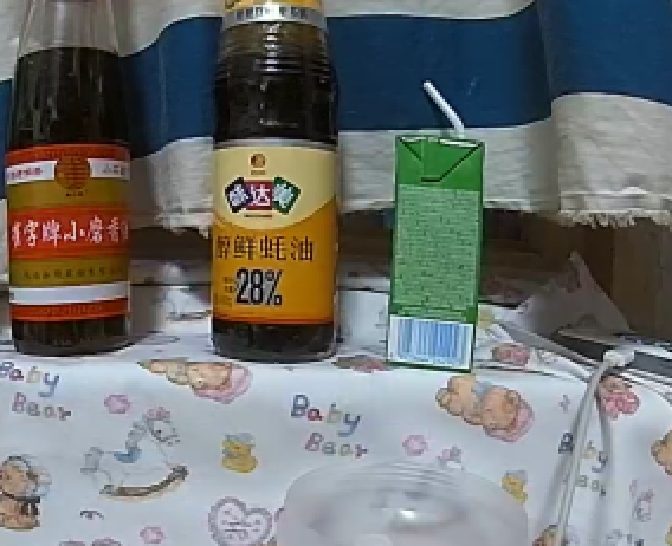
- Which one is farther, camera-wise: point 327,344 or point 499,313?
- Point 499,313.
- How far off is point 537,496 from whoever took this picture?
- 291 mm.
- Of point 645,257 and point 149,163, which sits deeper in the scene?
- Point 645,257.
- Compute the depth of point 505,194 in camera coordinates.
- 353 mm.
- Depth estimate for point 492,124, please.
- 350 mm.
